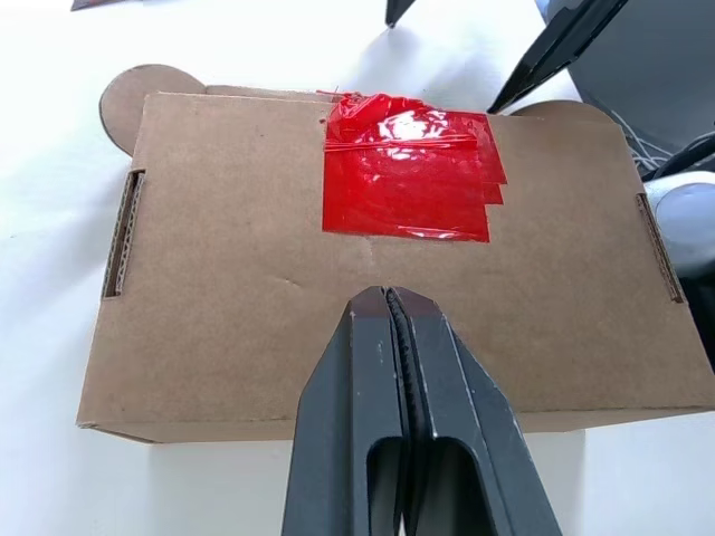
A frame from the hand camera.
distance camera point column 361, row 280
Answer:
about 11.0 cm
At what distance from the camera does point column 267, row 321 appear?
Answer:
about 10.2 cm
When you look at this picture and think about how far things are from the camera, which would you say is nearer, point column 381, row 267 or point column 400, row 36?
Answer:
point column 381, row 267
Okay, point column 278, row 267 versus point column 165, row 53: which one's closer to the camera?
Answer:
point column 278, row 267
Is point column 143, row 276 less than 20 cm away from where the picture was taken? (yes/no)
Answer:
yes
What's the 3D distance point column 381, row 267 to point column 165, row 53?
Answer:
about 16.1 cm
